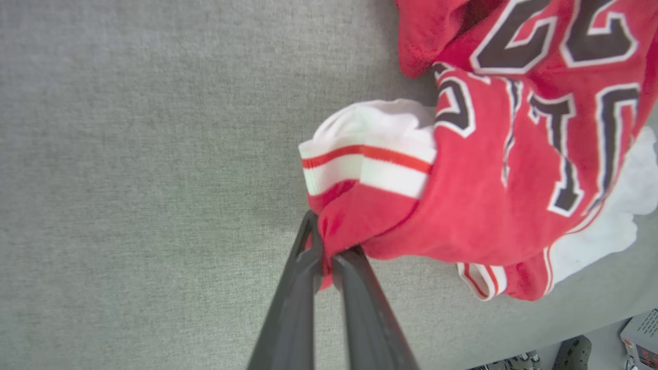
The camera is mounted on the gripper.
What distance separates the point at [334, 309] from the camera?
17.4 cm.

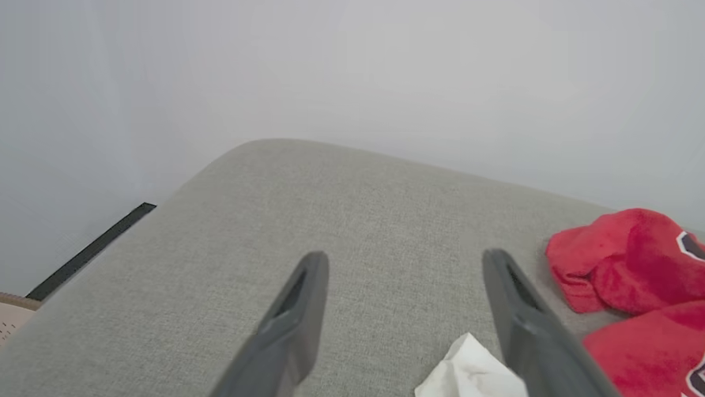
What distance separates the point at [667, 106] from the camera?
49.0 cm.

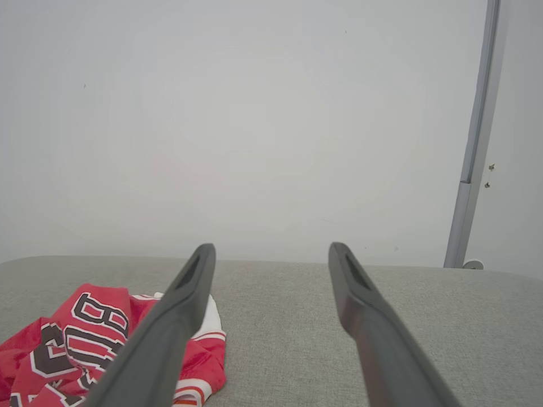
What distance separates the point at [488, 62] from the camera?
51.1 cm.

